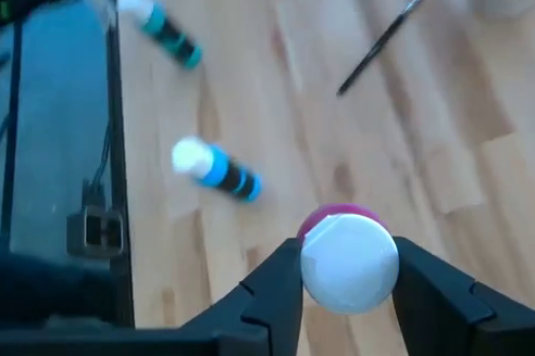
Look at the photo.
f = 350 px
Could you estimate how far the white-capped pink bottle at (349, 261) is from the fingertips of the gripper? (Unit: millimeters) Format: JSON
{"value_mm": 15}
